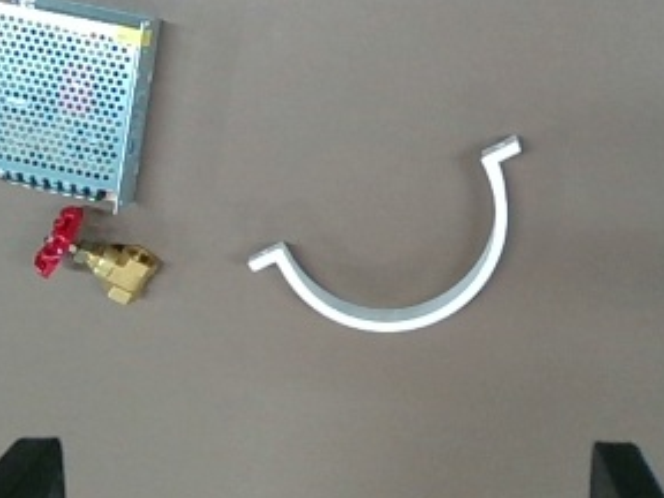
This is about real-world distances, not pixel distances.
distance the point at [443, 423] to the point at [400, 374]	4.8cm.
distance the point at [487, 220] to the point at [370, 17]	15.9cm.
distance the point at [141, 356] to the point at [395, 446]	19.5cm.
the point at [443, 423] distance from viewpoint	65.5cm.
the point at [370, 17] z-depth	57.8cm.
